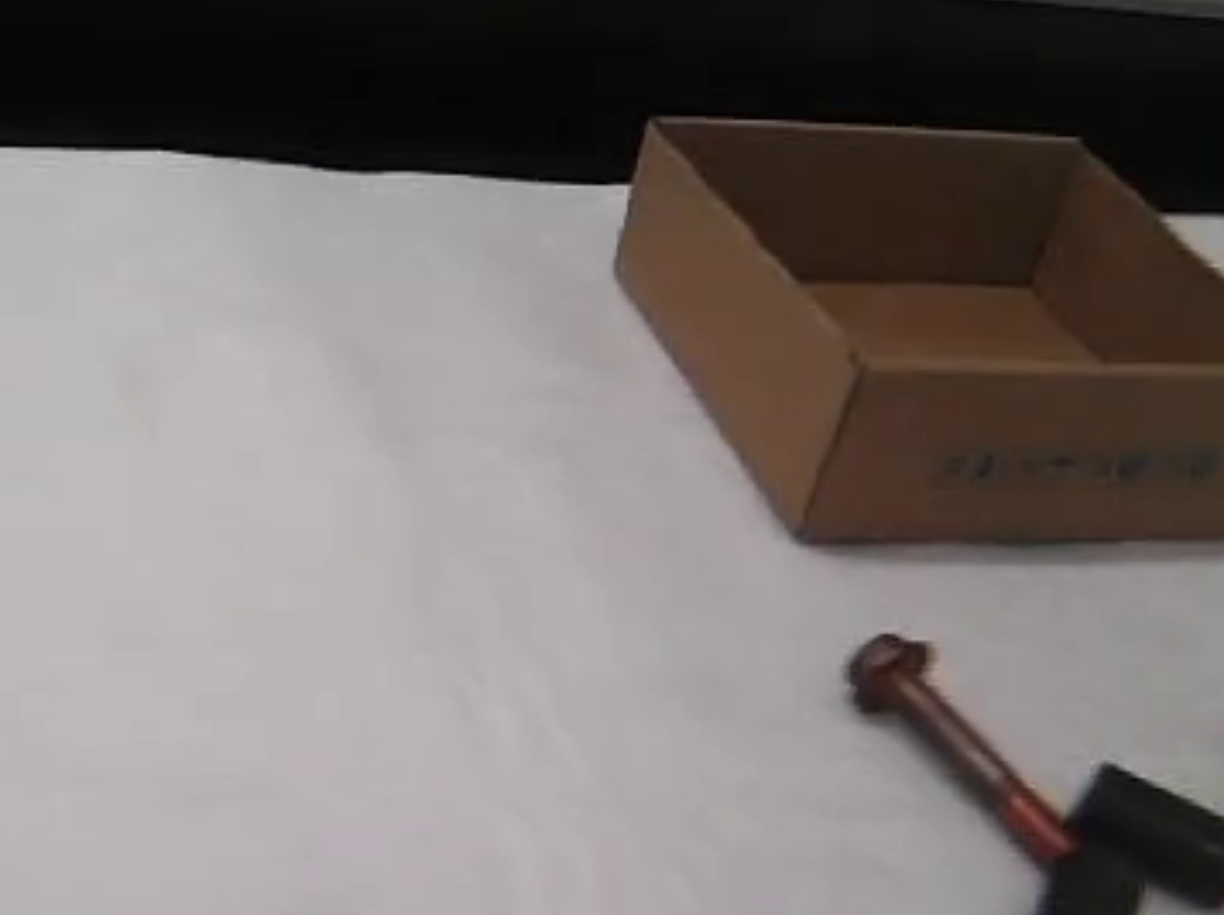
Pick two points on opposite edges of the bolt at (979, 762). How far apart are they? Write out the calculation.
Actual span ≈ 5.9 cm
Opposite edges: (864, 647), (1067, 851)
Span in the image = √((1067 − 864)² + (851 − 647)²) = 288 px
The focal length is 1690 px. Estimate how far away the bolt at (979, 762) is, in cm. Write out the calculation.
Distance = focal length × actual span ÷ span in the image = 1690 × 5.9 ÷ 288 = 34.6 cm
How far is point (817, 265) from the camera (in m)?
0.540
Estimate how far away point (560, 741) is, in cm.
35.3
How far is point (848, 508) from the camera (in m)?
0.417
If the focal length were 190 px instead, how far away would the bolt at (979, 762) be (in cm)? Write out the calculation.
Distance = focal length × actual span ÷ span in the image = 190 × 5.9 ÷ 288 = 3.9 cm
